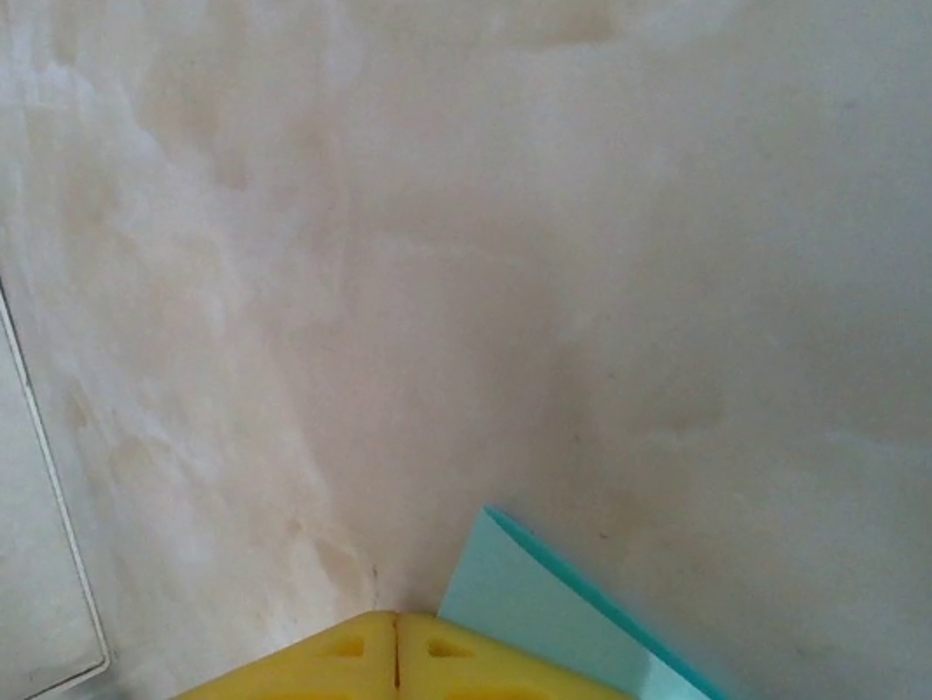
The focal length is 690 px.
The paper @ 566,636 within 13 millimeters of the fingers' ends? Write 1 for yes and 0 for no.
0
